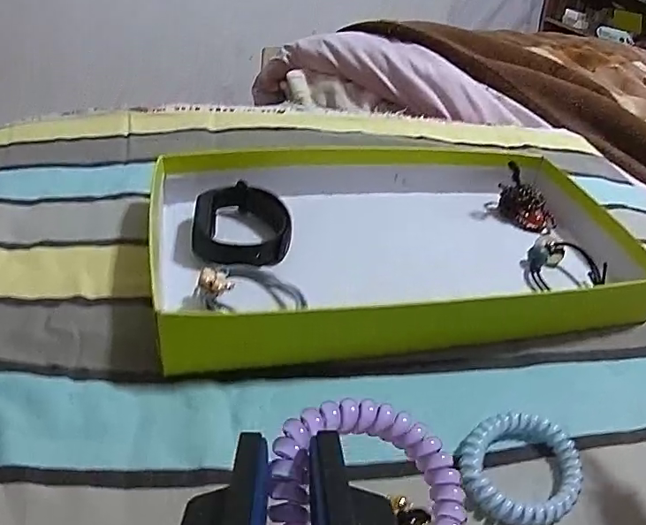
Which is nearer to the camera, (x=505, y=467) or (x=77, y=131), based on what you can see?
(x=505, y=467)

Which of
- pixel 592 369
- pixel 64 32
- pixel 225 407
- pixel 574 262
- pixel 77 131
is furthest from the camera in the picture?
pixel 64 32

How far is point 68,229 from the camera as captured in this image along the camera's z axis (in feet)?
0.97

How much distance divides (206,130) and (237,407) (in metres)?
0.28

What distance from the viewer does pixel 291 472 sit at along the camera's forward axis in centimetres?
12.0

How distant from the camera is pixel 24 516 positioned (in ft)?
0.51

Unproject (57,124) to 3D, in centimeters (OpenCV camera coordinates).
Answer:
(-22.9, -12.5, 42.3)

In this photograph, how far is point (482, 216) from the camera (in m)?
0.36

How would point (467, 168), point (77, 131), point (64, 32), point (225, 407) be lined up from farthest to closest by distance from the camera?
point (64, 32) > point (77, 131) > point (467, 168) > point (225, 407)

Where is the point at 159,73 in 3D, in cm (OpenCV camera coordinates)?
(-40.2, -48.1, 126.8)

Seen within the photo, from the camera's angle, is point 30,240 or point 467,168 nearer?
point 30,240

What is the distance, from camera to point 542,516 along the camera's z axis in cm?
17.5

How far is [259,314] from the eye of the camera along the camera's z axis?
0.678ft

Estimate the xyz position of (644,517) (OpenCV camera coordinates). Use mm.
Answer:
(138, 103, 181)

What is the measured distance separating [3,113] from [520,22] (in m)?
2.04

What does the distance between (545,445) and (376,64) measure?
1.918 ft

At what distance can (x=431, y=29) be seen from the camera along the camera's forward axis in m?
0.75

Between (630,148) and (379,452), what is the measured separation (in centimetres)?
65.4

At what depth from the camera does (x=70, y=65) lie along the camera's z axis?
1.11 m

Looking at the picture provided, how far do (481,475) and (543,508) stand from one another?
28 mm

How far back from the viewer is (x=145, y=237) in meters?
0.30

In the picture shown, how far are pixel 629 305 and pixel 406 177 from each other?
6.64 inches
